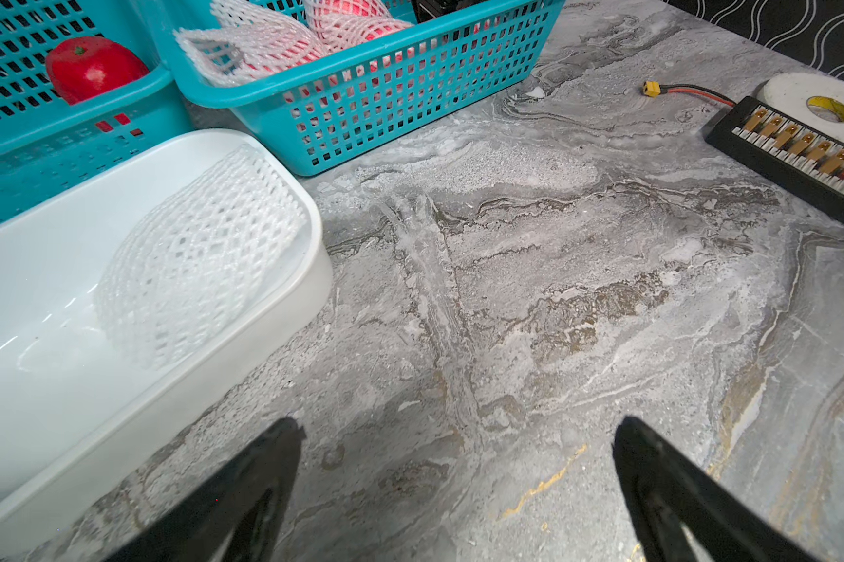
[INFO] tool-frame planar gripper move to the teal basket seen at (339,104): Left 9.4 cm; up 7.0 cm
[INFO] the white tub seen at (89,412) lateral side vs the fingertips: Left
